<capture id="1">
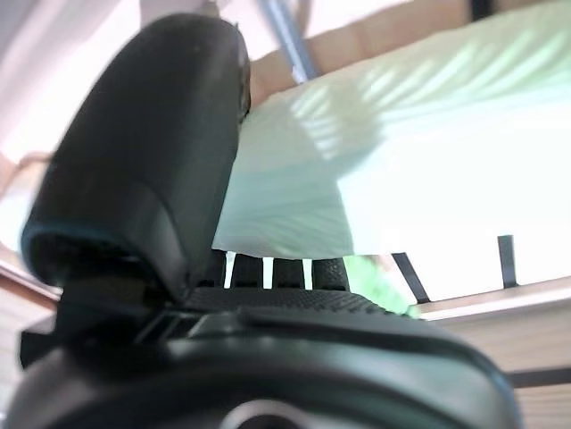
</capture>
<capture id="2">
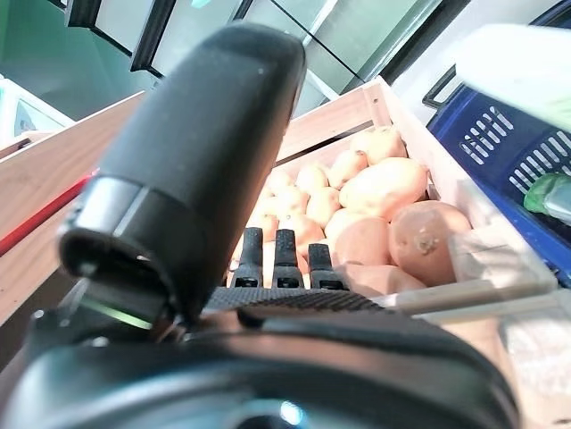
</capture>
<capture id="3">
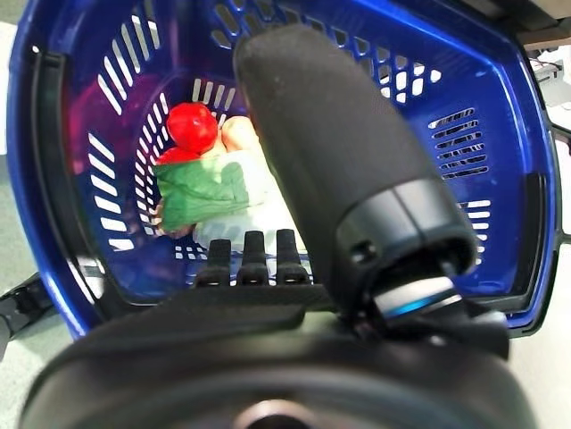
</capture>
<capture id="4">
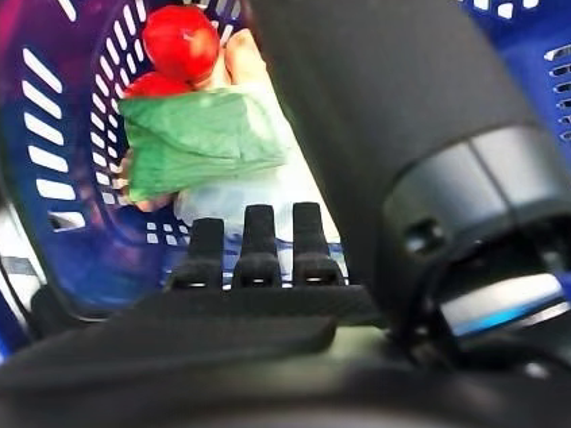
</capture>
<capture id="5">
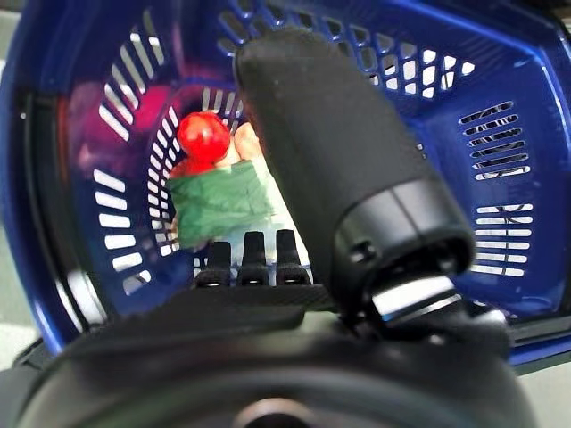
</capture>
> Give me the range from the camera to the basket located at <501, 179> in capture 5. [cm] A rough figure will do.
In camera coordinates, the basket located at <501, 179> in capture 5 has a depth of 31 centimeters.
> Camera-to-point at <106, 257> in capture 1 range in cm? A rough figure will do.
From the lens, the point at <106, 257> in capture 1 is about 5 centimeters away.
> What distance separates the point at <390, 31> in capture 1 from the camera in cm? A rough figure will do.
Along the camera's viewing axis, the point at <390, 31> in capture 1 is 13 centimeters out.
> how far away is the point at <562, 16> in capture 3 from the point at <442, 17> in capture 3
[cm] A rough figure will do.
The Euclidean distance from the point at <442, 17> in capture 3 to the point at <562, 16> in capture 3 measures 11 centimeters.
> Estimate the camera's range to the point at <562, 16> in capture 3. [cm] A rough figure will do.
The image puts the point at <562, 16> in capture 3 at a depth of 25 centimeters.
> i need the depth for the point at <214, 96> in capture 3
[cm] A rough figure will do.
The image puts the point at <214, 96> in capture 3 at a depth of 36 centimeters.
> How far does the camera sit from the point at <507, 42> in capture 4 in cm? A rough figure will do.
Relative to the camera, the point at <507, 42> in capture 4 sits at a depth of 37 centimeters.
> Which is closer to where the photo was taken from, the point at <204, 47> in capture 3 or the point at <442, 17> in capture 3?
Of the point at <204, 47> in capture 3 and the point at <442, 17> in capture 3, nearest the camera position is the point at <442, 17> in capture 3.
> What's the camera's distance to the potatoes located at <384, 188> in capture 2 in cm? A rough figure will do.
Judging by eye, the potatoes located at <384, 188> in capture 2 is 28 centimeters from the camera.
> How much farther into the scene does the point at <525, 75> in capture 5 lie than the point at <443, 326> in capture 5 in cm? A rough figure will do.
Depth-wise, the point at <525, 75> in capture 5 exceeds the point at <443, 326> in capture 5 by 22 centimeters.
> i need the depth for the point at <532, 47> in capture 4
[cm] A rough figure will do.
Looking through the camera, the point at <532, 47> in capture 4 is about 35 centimeters away.
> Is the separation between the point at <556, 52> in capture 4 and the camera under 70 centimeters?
Yep.
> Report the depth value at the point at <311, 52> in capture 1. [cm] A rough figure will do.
The distance from the camera to the point at <311, 52> in capture 1 is 13 centimeters.
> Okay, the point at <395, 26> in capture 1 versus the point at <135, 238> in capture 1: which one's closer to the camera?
Checking the point at <395, 26> in capture 1 against the point at <135, 238> in capture 1, the one with less depth is the point at <135, 238> in capture 1.
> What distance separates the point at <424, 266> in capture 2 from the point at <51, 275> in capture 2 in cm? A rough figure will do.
distance from the point at <424, 266> in capture 2 to the point at <51, 275> in capture 2 is roughly 37 centimeters
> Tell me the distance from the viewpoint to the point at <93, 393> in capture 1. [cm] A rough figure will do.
The point at <93, 393> in capture 1 sits 4 centimeters from the camera.
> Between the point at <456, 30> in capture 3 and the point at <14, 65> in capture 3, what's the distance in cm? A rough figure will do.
Measured in 3D, the distance from the point at <456, 30> in capture 3 to the point at <14, 65> in capture 3 is 36 centimeters.
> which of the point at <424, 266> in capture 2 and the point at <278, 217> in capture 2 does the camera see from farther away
Of the point at <424, 266> in capture 2 and the point at <278, 217> in capture 2, the one farther from the camera is the point at <278, 217> in capture 2.
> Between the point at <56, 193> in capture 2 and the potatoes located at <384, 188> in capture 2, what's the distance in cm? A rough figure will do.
From the point at <56, 193> in capture 2 to the potatoes located at <384, 188> in capture 2 it is 38 centimeters.
